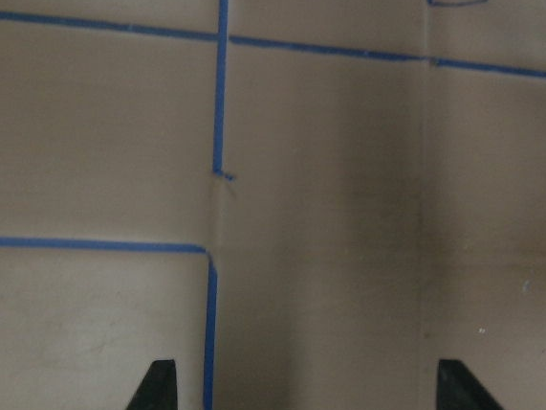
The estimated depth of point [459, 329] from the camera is 51.4 cm.
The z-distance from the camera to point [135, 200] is 47.1 cm.
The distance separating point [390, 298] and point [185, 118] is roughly 30.5 cm.
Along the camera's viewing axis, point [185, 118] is 48.4 cm out.
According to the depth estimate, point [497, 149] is 53.7 cm from the camera.
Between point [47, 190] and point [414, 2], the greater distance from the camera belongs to point [414, 2].
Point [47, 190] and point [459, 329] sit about 48.1 cm from each other.
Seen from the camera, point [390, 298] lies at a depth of 50.4 cm.
